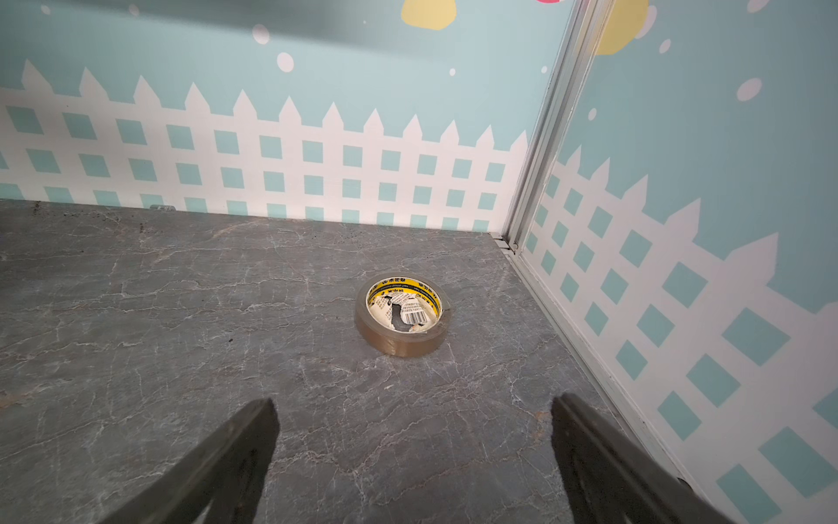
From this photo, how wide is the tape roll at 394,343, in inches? Around 3.8 in, I'd say.
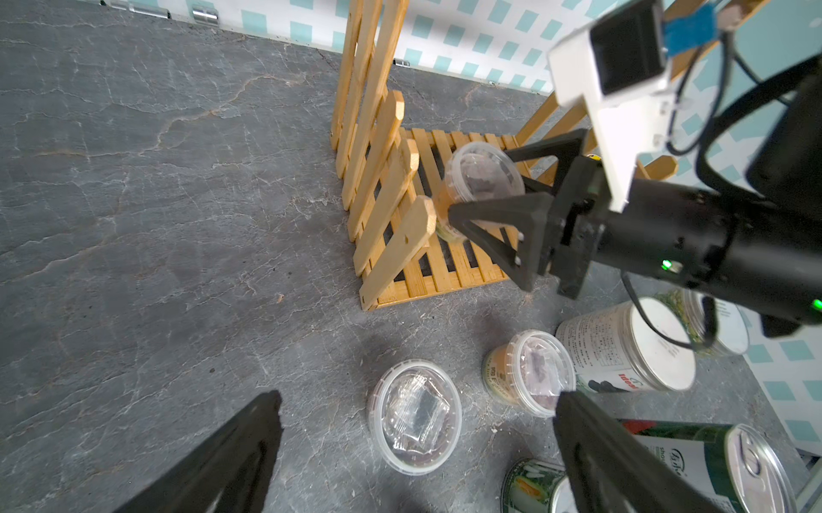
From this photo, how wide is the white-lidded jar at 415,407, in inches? Around 2.7 in, I'd say.
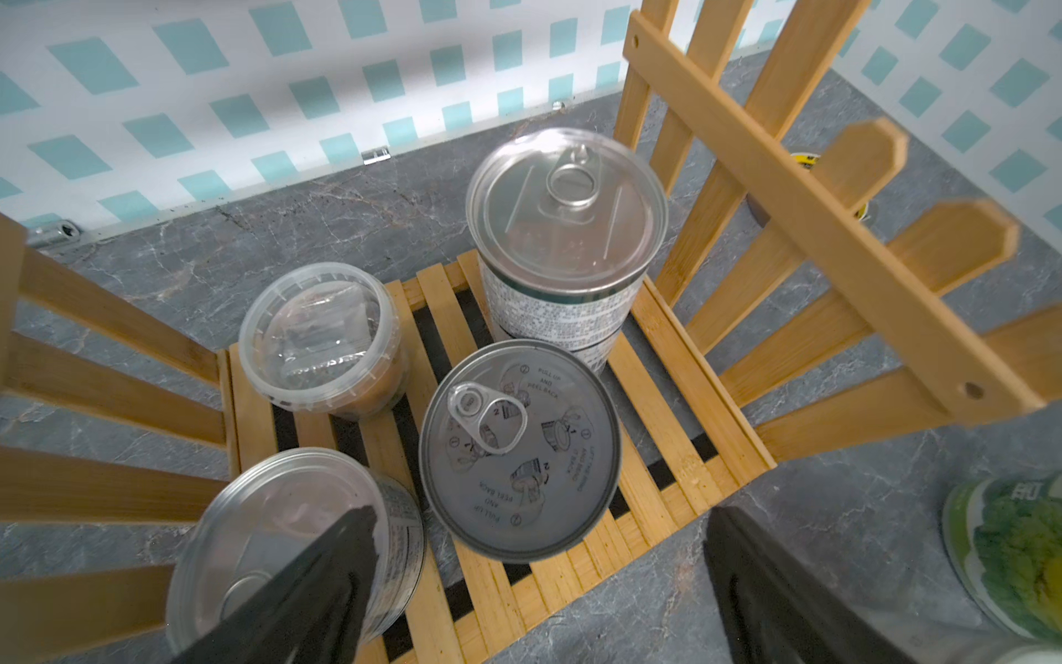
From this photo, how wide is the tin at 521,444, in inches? Around 3.0 in, I'd say.
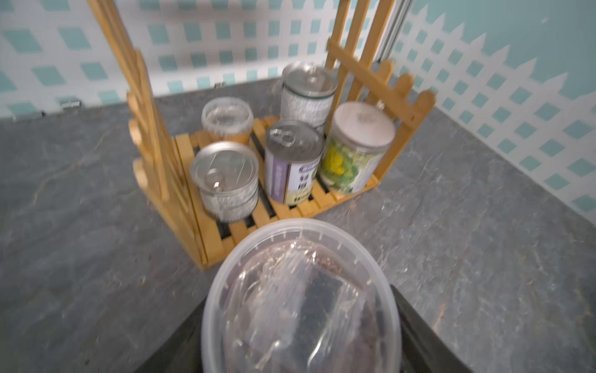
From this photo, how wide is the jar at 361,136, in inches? Around 3.0 in, I'd say.
